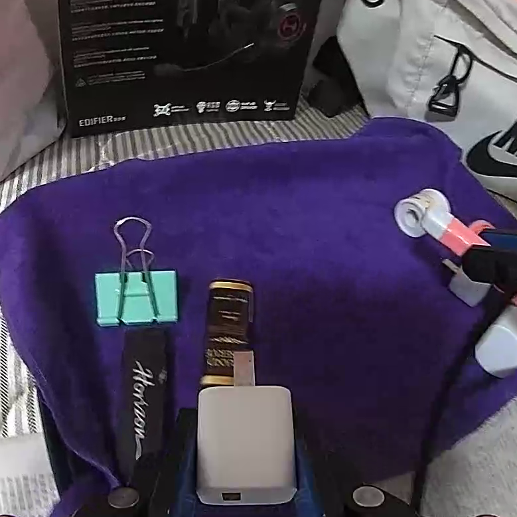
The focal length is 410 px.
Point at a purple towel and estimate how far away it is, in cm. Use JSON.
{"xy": [362, 324], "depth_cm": 22.6}
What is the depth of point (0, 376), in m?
0.187
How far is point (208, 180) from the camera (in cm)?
25.1
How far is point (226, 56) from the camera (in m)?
0.288
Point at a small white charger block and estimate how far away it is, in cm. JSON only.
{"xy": [243, 423], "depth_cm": 10.5}
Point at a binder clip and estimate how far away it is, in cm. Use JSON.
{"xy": [141, 296], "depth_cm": 20.4}
